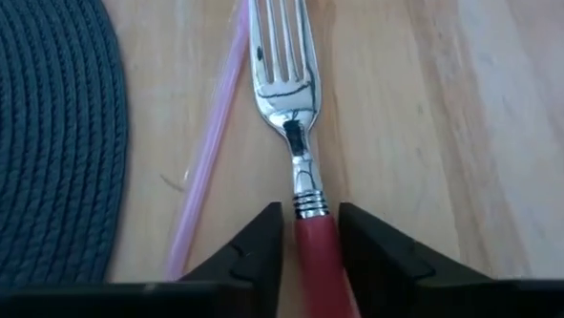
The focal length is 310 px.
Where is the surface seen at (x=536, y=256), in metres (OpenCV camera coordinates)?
(0.077, 0.030, 0.094)

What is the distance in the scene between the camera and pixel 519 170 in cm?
9.9

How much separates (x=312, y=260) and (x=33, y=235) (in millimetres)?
83

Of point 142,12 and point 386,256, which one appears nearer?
point 386,256

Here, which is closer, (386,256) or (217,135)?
(386,256)

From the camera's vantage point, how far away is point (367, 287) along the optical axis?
0.079 meters

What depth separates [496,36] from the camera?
0.108 m

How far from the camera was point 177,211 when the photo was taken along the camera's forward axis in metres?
0.095

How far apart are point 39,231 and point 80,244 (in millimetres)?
13

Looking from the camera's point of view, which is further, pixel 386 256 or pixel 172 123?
pixel 172 123

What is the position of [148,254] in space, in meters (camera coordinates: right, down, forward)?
(-0.040, 0.029, 0.092)

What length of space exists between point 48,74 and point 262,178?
0.079 m

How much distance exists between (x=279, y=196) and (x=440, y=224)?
5.1 cm

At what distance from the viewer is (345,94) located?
103 millimetres

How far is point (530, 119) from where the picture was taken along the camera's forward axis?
10.2 centimetres

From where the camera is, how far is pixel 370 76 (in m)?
0.105

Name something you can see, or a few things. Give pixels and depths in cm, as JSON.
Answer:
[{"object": "fork", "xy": [291, 99], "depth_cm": 9.7}]

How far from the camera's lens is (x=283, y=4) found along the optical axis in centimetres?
10.6
